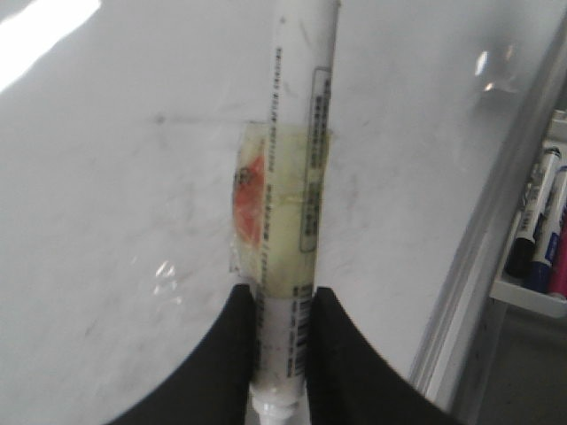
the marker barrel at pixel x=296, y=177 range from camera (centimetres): 10.3
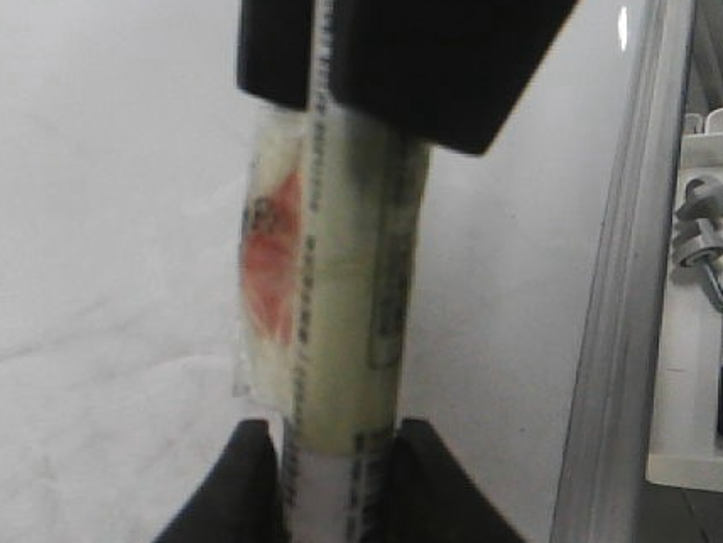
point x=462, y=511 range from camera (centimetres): 8.9
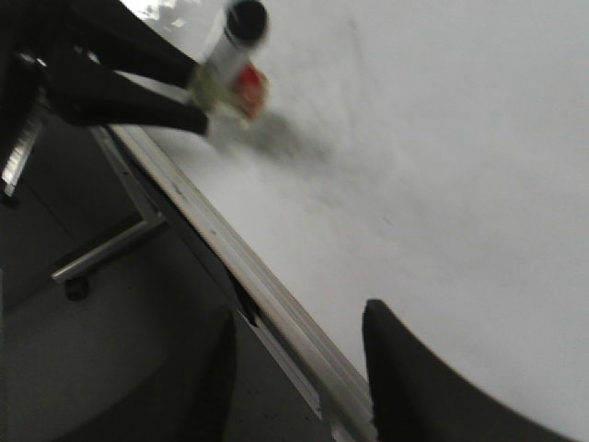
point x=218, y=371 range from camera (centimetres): 9.2
